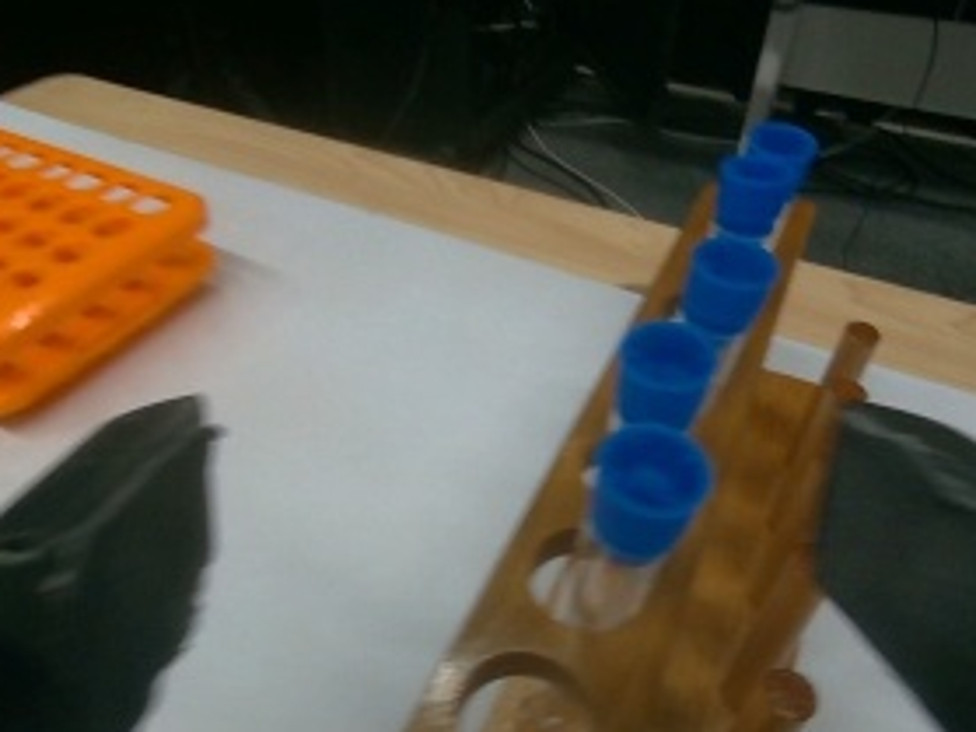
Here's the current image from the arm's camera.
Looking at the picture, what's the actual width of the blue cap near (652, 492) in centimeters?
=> The width of the blue cap near (652, 492) is 1.6cm.
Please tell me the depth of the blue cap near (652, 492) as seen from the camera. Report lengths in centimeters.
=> The blue cap near (652, 492) lies at roughly 11.7cm from the camera.
